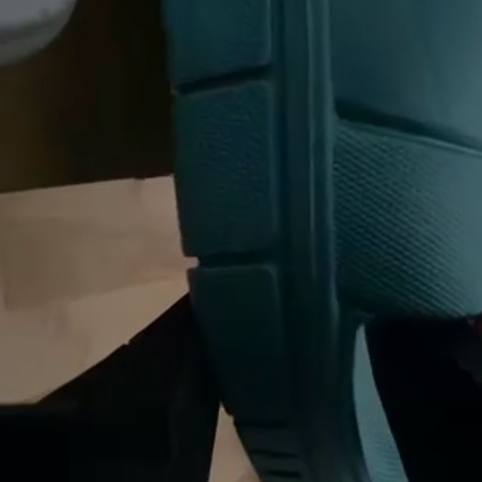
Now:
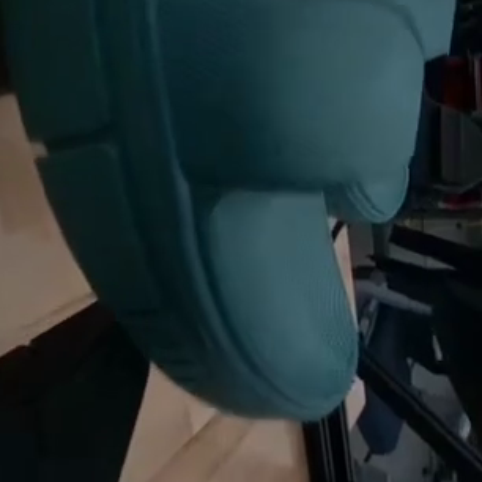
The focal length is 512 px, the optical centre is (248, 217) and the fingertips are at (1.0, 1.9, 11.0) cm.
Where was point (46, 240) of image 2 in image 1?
[44, 321]
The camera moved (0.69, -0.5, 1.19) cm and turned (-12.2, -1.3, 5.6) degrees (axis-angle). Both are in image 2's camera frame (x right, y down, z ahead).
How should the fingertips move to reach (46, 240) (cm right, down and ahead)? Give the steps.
Same point in image 1: (44, 321)
Lens distortion: small
Without the rotation = (44, 321) rotated by (12.2, 1.3, -5.6) degrees = (67, 228)
Shift in x = 67 - 46 = 21 px
Pixels from centre = 67 - 248 = -181 px
Depth = (focal length · move right - pixels from centre · move ahead) / shift = (512 · 0.69 - (-181) · 1.19) / 21 = (353.28 - (-215.39)) / 21 = 568.67 / 21 = 27.1 cm
Right of the camera = (x - centre x) · depth / focal length = (46 - 248) · 27.1 / 512 = -10.7 cm
Down from the camera = (y - centre y) · depth / focal length = (240 - 217) · 27.1 / 512 = 1.2 cm
From the fingertips = (right, down, depth) - fingertips = (-10.7, 1.2, 27.1) - (1.0, 1.9, 11.0) = (-11.7, -0.7, 16.1) cm
Is that point where the fingertips would close? no
